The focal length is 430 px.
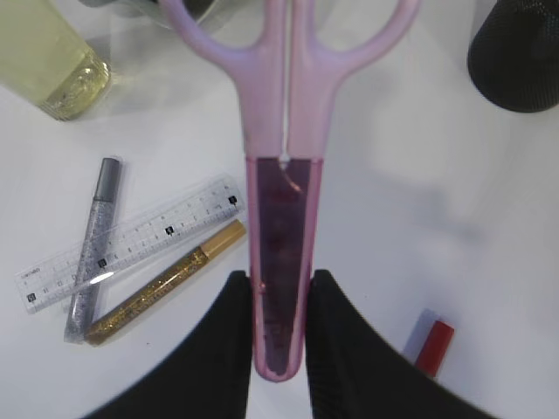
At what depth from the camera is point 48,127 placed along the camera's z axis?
0.346 metres

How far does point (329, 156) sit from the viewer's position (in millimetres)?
321

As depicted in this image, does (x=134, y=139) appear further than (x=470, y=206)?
Yes

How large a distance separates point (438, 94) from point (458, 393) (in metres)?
0.209

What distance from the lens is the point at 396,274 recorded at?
0.297 m

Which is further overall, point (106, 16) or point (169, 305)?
point (106, 16)

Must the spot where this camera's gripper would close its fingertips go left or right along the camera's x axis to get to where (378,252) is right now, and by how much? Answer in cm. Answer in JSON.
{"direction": "right", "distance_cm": 6.9}

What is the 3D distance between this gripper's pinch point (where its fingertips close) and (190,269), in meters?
0.192

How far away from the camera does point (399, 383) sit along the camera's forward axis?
0.068 metres

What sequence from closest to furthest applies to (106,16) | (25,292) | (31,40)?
(31,40)
(25,292)
(106,16)

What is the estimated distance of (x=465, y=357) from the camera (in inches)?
11.07

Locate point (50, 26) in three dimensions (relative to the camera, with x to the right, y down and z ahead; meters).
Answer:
(-0.151, -0.108, 0.281)

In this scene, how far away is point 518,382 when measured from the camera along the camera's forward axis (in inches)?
10.84

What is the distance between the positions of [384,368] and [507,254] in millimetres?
261

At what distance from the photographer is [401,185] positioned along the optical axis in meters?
0.312

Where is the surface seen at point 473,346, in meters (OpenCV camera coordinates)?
(0.126, 0.100, 0.283)

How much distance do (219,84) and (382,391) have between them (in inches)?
12.10

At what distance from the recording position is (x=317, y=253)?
30.5 cm

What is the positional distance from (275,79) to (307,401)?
9.75 inches

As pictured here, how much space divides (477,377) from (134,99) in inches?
12.52

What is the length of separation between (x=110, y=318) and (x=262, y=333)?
0.215m

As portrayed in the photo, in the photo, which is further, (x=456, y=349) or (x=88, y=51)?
(x=88, y=51)

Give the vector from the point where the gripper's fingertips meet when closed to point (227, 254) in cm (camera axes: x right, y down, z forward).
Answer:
(-3.8, 1.9, 18.9)

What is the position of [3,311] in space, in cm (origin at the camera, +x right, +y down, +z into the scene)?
(-20.2, 8.6, 31.4)

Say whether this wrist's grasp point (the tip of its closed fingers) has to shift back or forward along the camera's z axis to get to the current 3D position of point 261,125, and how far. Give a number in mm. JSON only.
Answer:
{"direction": "back", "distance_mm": 21}

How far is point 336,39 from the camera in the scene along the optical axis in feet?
1.124

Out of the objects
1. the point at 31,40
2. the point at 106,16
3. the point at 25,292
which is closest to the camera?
the point at 31,40
